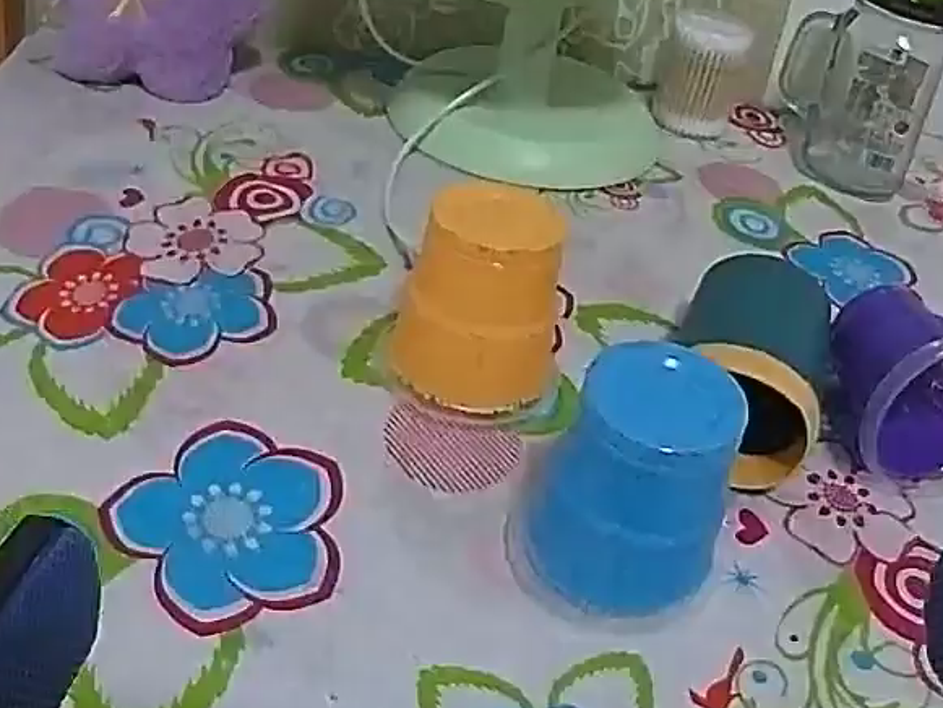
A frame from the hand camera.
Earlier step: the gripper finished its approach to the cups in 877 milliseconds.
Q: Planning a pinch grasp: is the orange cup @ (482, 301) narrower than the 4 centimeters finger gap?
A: no
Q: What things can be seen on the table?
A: There are several coloured cups, a glass mug with a handle, a container of thin white sticks, a pale green round base with a white cable, and a fluffy purple object on a floral cloth.
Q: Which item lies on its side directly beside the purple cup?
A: The dark green cup
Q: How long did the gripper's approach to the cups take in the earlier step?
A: The approach took 877 milliseconds.
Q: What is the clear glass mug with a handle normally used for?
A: It is normally used for holding drinks.
